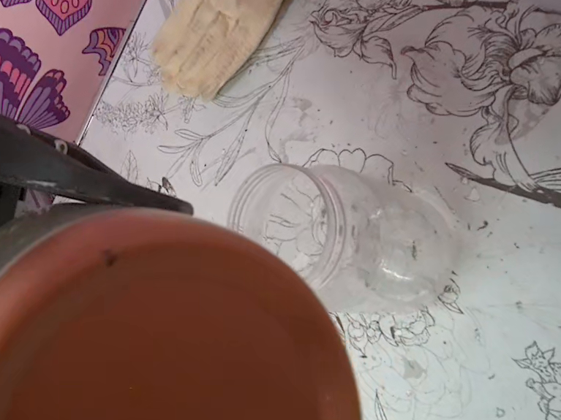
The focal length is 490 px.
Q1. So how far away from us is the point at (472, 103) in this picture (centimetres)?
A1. That's 35.0 cm.

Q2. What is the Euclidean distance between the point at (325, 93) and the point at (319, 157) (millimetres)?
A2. Estimated: 47 mm.

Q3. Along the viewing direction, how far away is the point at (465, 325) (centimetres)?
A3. It's about 33.7 cm away.

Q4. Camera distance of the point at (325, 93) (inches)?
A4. Somewhere near 16.1 in.

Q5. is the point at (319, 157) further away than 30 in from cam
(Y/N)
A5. N

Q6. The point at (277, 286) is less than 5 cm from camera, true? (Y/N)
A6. N

